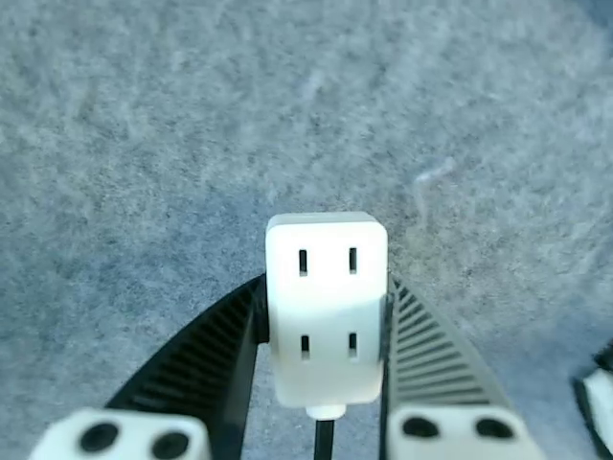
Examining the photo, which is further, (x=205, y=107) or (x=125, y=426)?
(x=205, y=107)

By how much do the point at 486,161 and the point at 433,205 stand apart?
0.077 ft

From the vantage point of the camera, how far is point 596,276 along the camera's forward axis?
0.183 meters

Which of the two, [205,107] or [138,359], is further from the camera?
[138,359]

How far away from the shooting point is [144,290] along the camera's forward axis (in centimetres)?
16.4

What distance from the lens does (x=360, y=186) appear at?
152 mm

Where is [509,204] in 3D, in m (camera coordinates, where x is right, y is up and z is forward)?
(0.076, 0.010, 0.163)

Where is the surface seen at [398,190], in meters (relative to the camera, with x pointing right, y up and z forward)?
(0.033, 0.015, 0.155)

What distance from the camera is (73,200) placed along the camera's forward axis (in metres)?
0.143

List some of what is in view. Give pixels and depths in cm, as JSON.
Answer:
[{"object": "white outlet socket", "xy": [327, 307], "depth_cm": 11.6}]

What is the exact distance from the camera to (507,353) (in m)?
0.202

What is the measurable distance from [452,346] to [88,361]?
0.492 ft

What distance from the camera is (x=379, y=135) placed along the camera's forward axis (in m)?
0.144

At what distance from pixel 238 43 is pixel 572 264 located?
15.6cm

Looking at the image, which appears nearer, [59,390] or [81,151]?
[81,151]

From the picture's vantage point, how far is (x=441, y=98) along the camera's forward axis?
0.140m

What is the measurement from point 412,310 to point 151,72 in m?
0.099

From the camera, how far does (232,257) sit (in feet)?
0.525
